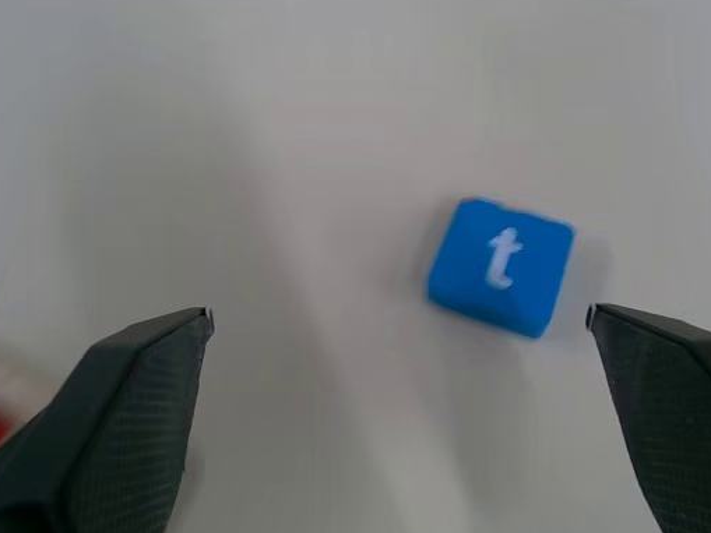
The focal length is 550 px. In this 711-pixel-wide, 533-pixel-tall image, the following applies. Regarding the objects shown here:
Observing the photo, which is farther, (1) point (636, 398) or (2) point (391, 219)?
(2) point (391, 219)

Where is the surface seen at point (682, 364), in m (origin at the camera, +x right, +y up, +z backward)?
(0.044, -0.013, -0.072)

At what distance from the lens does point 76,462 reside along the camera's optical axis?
0.188 ft

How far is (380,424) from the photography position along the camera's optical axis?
0.443ft

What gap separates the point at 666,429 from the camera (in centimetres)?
7.5

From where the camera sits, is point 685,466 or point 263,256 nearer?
point 685,466

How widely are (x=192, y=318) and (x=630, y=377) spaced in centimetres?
7.3

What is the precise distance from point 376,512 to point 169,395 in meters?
0.066

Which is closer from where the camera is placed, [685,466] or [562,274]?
[685,466]

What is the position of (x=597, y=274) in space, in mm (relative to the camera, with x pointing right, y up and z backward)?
(66, -2, -148)

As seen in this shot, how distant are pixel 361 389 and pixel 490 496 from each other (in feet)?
0.130

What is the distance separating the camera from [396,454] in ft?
0.432

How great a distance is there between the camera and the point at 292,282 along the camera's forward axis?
0.156 metres

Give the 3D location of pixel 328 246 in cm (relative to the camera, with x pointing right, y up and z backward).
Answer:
(-0.8, 0.6, -16.0)

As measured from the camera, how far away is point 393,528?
0.405 ft

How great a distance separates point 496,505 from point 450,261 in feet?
0.196

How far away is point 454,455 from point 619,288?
0.063 m

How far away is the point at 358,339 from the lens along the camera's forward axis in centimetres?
14.5

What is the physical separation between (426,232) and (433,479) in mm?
67

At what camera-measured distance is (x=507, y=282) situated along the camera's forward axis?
13.7 centimetres

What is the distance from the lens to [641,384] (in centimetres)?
8.3
